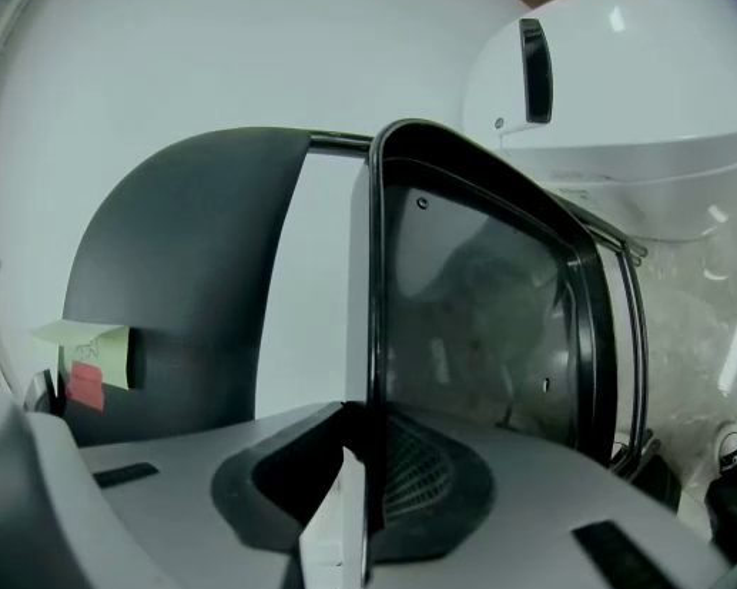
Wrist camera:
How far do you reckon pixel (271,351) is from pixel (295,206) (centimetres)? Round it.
Roughly 35 cm.
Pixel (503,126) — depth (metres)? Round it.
Roughly 0.32 m.
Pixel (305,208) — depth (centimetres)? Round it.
Roughly 49 cm.
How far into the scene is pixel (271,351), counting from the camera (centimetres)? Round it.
Roughly 46 cm.
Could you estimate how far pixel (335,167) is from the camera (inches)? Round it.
Roughly 19 in.
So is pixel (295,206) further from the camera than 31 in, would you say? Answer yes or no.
No.
